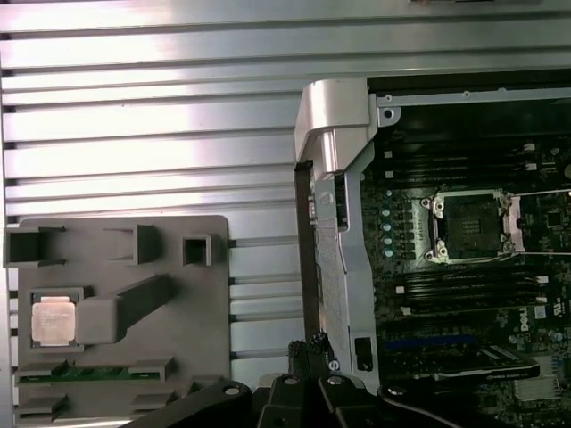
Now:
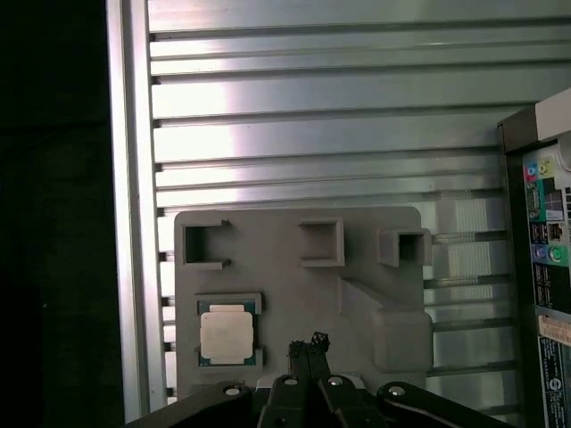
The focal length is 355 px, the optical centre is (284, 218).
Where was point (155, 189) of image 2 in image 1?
[5, 200]
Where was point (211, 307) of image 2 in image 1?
[42, 298]
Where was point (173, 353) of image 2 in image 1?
[16, 337]
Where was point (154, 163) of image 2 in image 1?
[5, 179]
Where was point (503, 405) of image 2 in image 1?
hidden
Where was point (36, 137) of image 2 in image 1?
out of view
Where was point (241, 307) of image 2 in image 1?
[66, 298]
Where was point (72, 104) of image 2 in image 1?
hidden
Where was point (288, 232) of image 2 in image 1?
[113, 236]
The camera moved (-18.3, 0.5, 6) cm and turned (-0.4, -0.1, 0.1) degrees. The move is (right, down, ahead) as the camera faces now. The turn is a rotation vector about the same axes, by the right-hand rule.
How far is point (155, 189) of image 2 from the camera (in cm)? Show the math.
Same point in image 1: (5, 200)
Lens distortion: small
With the camera's turn undone = (5, 200) rotated by (0.4, 0.1, -0.1) degrees = (6, 198)
Disparity in x = 6 − 155 = -149 px
Pixels from centre = 6 − 284 = -278 px
Depth = (focal length × move right − pixels from centre × move ahead) / disparity = (355 × (-18.3) − (-278) × 6) / (-149) = (-6496.5 − (-1668)) / (-149) = -4828.5 / (-149) = 32.4 cm
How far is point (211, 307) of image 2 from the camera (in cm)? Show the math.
Same point in image 1: (42, 298)
Lens distortion: small
With the camera's turn undone = (42, 298) rotated by (0.4, 0.1, -0.1) degrees = (43, 296)
Disparity in x = 43 − 211 = -168 px
Pixels from centre = 43 − 284 = -241 px
Depth = (focal length × move right − pixels from centre × move ahead) / disparity = (355 × (-18.3) − (-241) × 6) / (-168) = (-6496.5 − (-1446)) / (-168) = -5050.5 / (-168) = 30.1 cm
